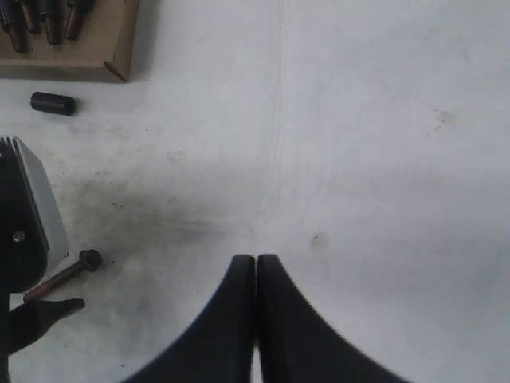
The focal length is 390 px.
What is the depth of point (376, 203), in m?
0.33
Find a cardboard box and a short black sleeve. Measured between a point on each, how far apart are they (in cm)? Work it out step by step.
Cardboard box: pixel (119, 56), depth ~ 34.6 cm
Short black sleeve: pixel (52, 104), depth ~ 35.9 cm
Offset in the image plane ~ 7.7 cm
Depth offset = 35.9 - 34.6 = 1.3 cm
Total distance = sqrt(offset in the image plane**2 + depth offset**2) = sqrt(7.7**2 + 1.3**2) = 7.8 cm
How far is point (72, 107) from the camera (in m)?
0.36
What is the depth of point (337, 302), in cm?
31.7
